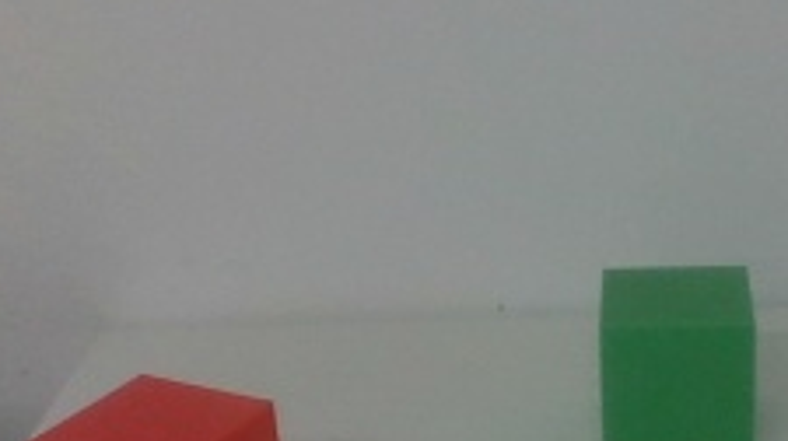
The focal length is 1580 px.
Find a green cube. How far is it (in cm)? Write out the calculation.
Location: (674, 313)
Opposite edges: (600, 364), (754, 364)
Size in pixels = 754 - 600 = 154 px
Real size ≈ 5.0 cm
Depth = focal length * real size / size in pixels = 1580 * 5.0 / 154 = 51.3 cm
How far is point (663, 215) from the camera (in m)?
0.629
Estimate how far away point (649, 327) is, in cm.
51.3
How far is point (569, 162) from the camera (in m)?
0.621
